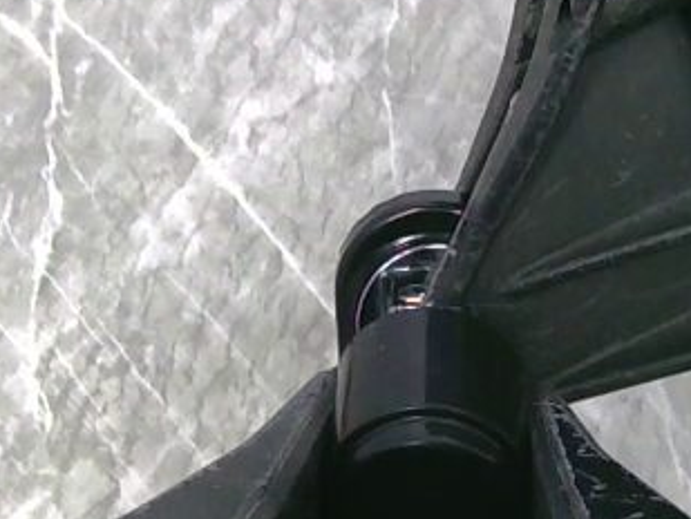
### What's the z-distance of point <459, 479> from the camera? Round it.
Approximately 0.10 m.

### Checking: how far is point <327, 287> from my camera right now? Round it.
Approximately 0.37 m.

### Give me the depth of point <528, 159>. Round it.
Approximately 0.14 m.

### How do point <450, 376> and point <119, 244> compare, which is closer to the camera?
Point <450, 376>.

### Camera-to-point <376, 157> range? Round it.
Approximately 0.39 m.

### Say the depth of point <16, 466>. Round it.
Approximately 0.34 m.

